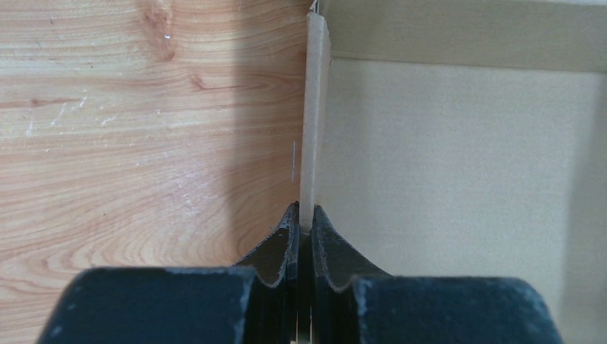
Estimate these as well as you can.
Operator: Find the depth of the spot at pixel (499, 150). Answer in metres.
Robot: 0.172
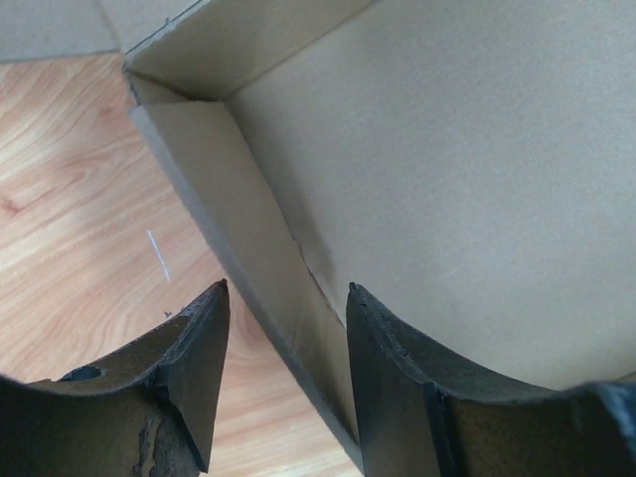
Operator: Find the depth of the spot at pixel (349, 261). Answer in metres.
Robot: 0.174
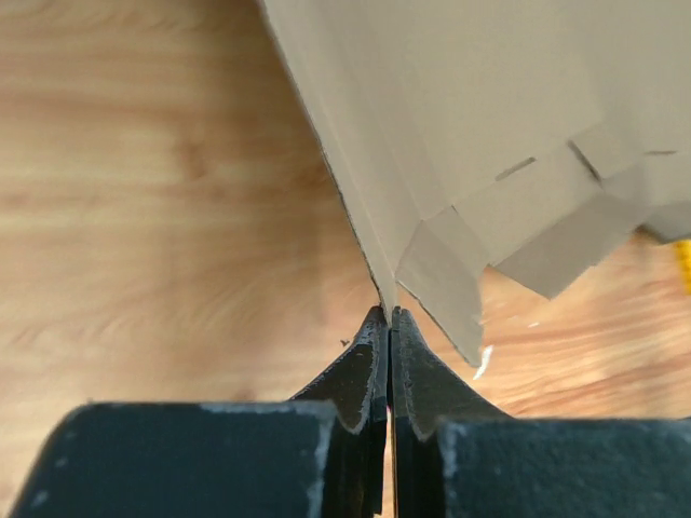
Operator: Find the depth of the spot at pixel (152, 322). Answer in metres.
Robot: 0.310
